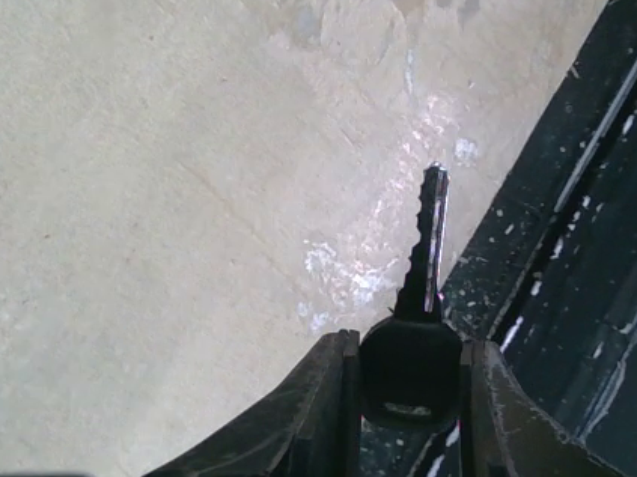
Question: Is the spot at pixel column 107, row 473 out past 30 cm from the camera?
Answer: nope

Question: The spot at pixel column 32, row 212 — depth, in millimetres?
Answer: 231 mm or so.

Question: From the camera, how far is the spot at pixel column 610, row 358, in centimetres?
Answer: I'd say 28.8 cm.

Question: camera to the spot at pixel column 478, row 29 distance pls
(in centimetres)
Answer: Roughly 26.3 cm from the viewpoint.

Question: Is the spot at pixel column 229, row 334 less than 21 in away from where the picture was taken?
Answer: yep

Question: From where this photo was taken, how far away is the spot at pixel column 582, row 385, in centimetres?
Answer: Looks like 28.6 cm.

